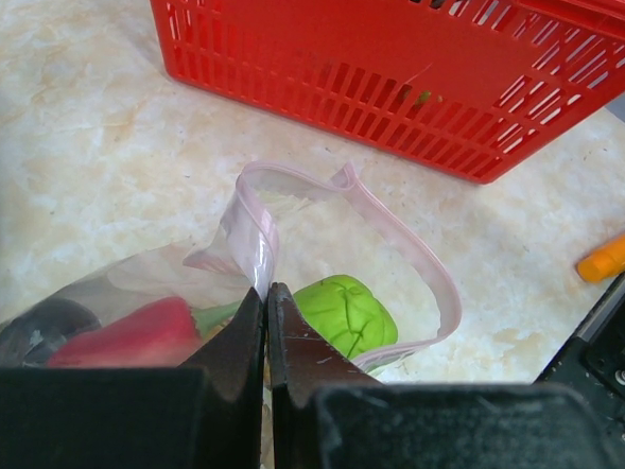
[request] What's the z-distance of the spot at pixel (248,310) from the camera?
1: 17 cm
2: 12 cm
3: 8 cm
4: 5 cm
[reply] 2: 12 cm
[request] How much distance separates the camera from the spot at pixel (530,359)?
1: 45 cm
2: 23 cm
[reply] 1: 45 cm
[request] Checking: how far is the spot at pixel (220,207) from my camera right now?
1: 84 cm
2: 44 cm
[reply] 2: 44 cm
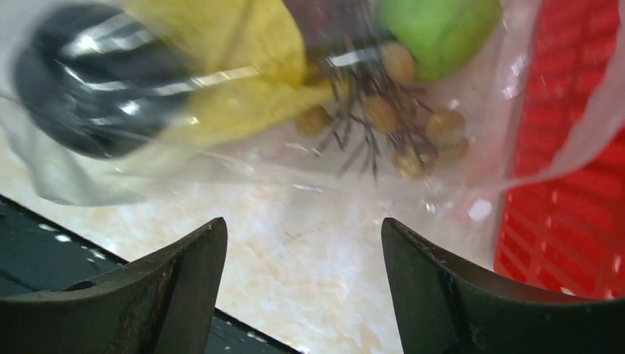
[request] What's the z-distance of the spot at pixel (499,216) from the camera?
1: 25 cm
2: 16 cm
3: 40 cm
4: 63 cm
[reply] 1: 25 cm
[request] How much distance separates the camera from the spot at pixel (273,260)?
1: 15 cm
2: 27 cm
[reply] 2: 27 cm
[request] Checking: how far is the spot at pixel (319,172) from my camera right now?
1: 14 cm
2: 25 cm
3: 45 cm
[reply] 2: 25 cm
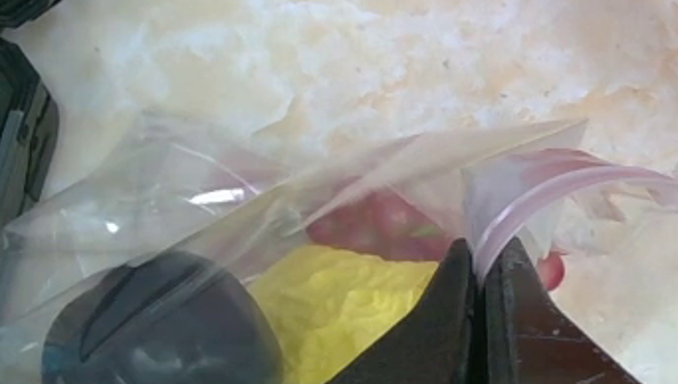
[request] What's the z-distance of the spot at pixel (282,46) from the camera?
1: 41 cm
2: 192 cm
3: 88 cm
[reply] 1: 41 cm
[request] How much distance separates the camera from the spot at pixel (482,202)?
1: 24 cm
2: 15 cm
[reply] 2: 15 cm
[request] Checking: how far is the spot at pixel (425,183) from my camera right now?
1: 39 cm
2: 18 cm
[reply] 1: 39 cm
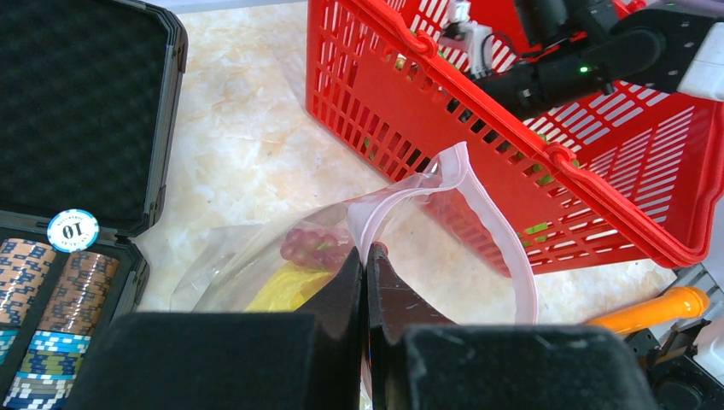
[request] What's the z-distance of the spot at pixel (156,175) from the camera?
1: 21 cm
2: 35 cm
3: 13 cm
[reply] 2: 35 cm
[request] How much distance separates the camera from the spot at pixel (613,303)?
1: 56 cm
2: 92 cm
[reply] 1: 56 cm
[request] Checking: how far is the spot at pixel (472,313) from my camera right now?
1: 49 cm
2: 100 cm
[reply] 1: 49 cm
